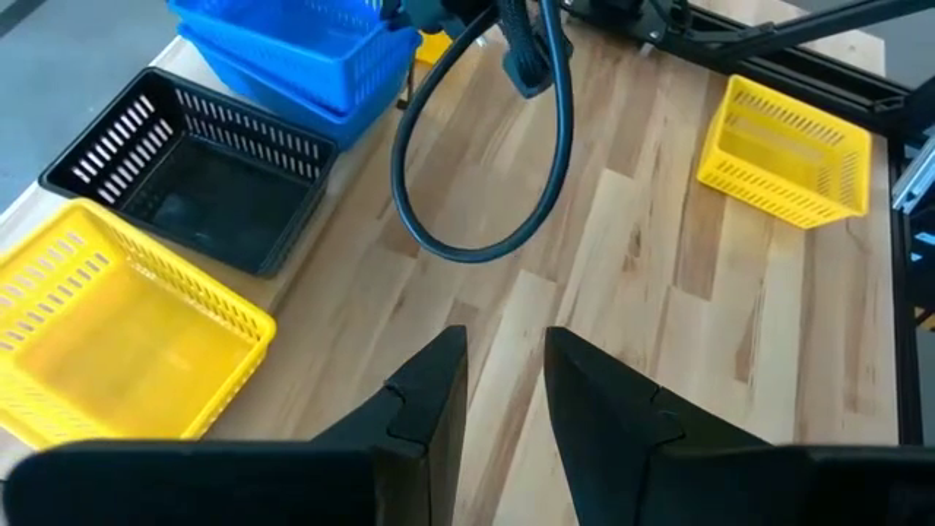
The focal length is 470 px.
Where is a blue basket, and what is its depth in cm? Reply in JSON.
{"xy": [332, 28], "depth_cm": 45.8}
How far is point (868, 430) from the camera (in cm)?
41.8
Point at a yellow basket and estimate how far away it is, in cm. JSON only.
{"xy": [783, 155], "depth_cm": 53.4}
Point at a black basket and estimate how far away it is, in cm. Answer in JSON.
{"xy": [209, 173], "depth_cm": 40.0}
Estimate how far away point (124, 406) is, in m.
0.334
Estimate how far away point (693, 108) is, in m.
0.549
